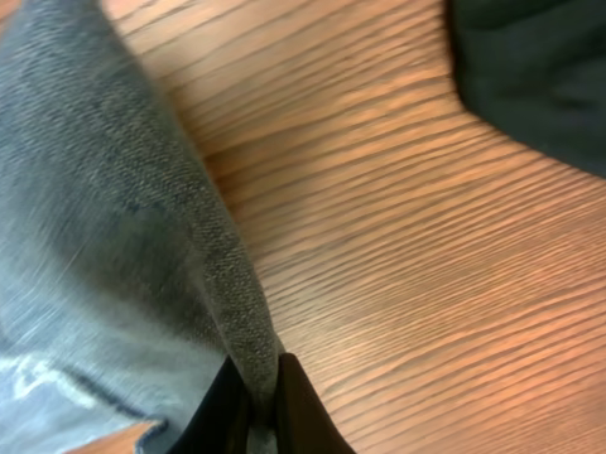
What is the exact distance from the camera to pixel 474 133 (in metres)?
0.225

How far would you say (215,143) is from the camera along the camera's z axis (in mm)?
200

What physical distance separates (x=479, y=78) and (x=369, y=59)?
0.051 m

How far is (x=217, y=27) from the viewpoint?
18.3 centimetres

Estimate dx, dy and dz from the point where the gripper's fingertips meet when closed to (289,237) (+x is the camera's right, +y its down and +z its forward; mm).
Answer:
(2, -29, 130)

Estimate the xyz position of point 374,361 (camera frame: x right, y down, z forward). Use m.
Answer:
(0.044, 0.084, 0.263)

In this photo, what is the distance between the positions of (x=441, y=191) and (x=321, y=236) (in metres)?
0.070

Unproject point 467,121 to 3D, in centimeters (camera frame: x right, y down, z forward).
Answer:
(8.5, -5.5, 22.2)

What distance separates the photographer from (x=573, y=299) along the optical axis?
10.84 inches

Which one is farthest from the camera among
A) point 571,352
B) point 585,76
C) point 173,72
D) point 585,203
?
point 571,352

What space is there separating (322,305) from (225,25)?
15.7 centimetres

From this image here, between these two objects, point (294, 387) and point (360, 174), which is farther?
point (360, 174)

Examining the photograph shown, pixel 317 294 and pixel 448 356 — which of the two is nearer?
pixel 317 294

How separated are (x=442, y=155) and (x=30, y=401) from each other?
26.5 cm

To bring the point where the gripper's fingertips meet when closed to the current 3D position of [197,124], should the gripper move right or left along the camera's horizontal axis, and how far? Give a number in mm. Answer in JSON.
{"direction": "left", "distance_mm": 41}

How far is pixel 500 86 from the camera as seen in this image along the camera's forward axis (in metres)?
0.202

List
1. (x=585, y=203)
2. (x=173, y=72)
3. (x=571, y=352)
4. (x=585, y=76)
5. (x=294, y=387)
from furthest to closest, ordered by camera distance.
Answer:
(x=571, y=352) → (x=585, y=203) → (x=585, y=76) → (x=173, y=72) → (x=294, y=387)

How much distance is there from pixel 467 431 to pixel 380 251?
0.521 ft

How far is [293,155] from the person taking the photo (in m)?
0.210

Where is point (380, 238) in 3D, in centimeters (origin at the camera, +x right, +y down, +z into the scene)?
(4.3, 0.7, 23.5)

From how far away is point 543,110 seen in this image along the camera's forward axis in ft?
0.693

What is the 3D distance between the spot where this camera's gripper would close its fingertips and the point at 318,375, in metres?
0.175

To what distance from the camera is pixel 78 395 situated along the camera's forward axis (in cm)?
21.4

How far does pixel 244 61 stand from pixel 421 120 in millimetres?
95

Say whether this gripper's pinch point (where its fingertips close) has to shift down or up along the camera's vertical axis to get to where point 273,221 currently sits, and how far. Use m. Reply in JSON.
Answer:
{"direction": "up", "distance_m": 0.037}

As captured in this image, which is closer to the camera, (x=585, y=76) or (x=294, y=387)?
(x=294, y=387)

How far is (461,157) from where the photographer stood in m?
0.228
